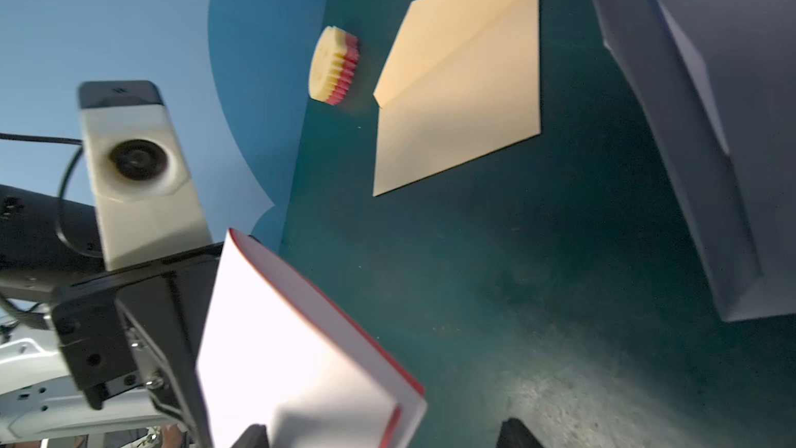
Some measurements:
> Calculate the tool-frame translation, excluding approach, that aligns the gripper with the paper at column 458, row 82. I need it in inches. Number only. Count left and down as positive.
-3.0, -2.8
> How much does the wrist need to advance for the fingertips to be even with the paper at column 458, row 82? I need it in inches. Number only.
11.3
